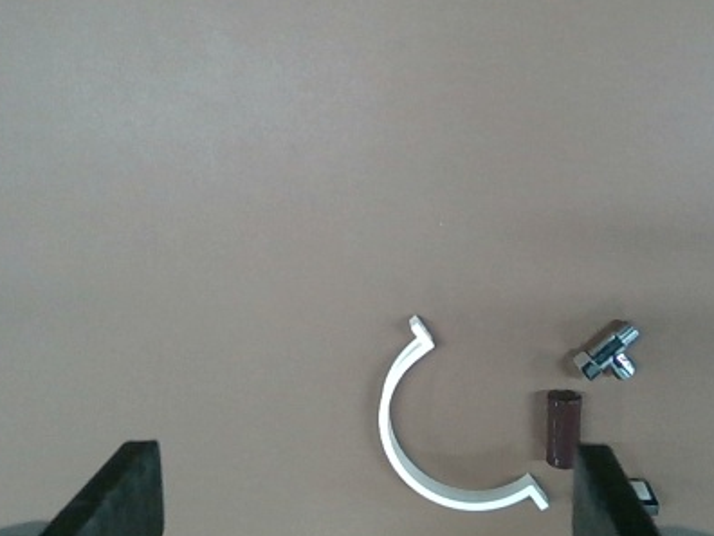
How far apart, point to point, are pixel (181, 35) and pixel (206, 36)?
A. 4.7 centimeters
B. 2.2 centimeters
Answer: B
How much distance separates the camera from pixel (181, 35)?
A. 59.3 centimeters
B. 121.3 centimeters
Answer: A
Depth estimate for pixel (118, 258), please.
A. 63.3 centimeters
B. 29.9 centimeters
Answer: A
